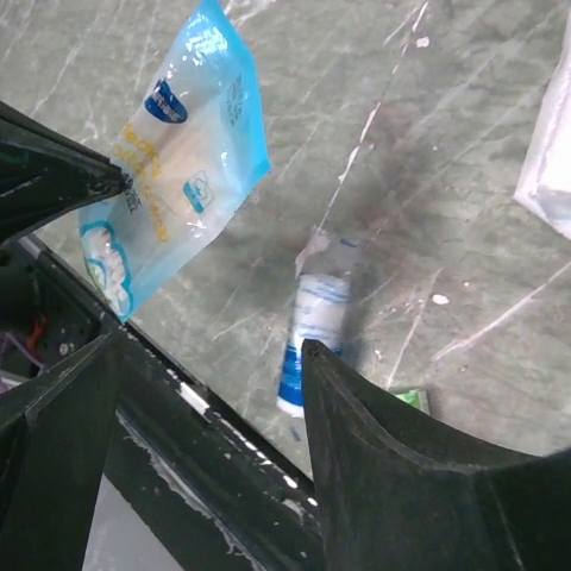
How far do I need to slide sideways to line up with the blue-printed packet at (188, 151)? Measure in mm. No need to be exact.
12 to the left

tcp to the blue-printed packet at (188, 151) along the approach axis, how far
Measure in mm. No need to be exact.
109

